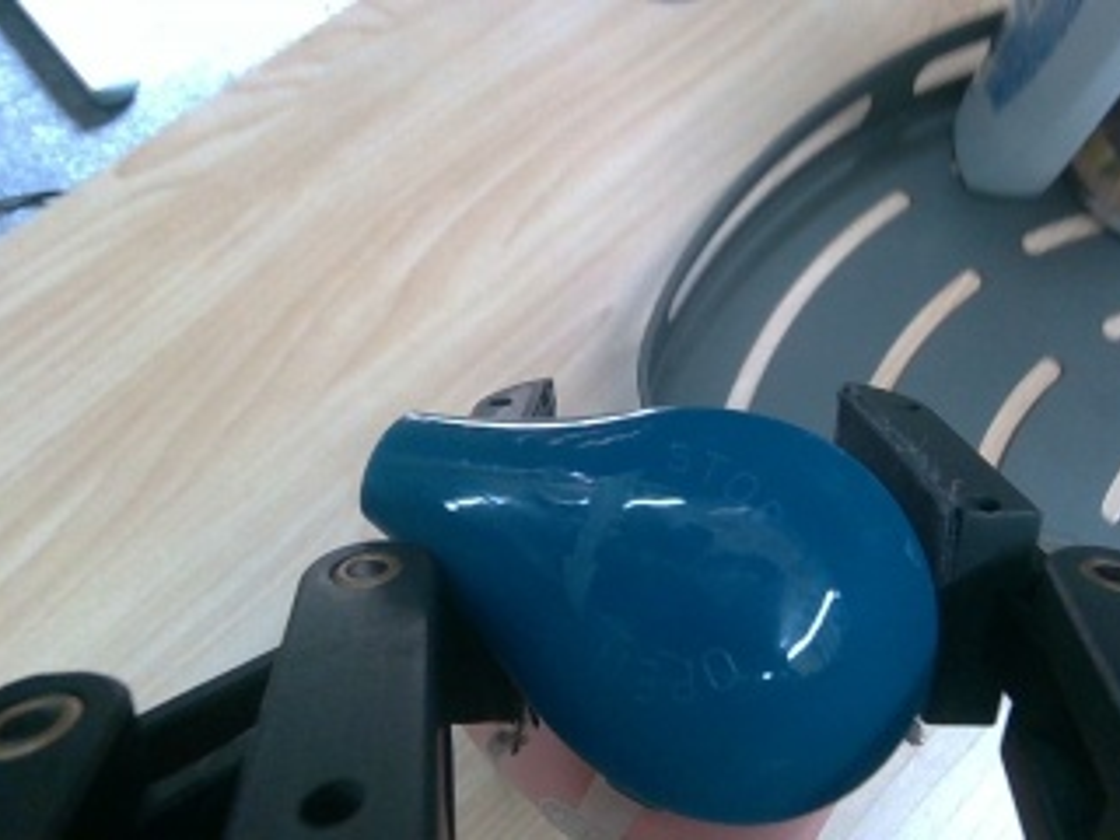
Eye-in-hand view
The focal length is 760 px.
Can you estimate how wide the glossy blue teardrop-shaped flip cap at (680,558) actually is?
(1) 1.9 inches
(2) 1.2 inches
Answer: (1)
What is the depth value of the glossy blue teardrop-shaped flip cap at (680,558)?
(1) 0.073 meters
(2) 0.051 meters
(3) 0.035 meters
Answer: (1)
